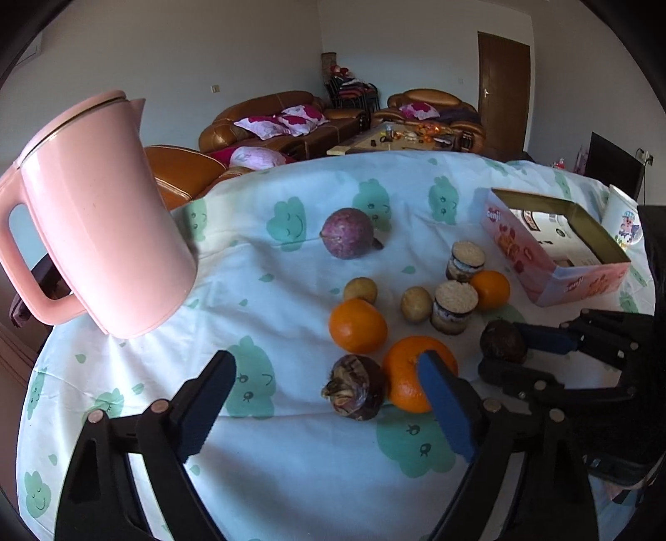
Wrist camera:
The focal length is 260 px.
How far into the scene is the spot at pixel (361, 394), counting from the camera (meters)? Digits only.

0.123

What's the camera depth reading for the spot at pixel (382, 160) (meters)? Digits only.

0.278

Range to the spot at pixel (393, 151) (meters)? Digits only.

0.290

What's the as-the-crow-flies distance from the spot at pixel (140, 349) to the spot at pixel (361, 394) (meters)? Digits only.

0.201

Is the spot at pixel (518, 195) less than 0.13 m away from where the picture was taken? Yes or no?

no

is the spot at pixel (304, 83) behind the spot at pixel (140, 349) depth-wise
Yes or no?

yes

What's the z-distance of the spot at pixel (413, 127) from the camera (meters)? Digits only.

1.911

